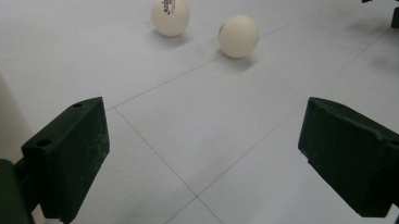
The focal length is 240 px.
### For a two-finger grasp, how wide is the plain ball at (238, 36)? Reply in plain English.
Around 0.038 m, I'd say.

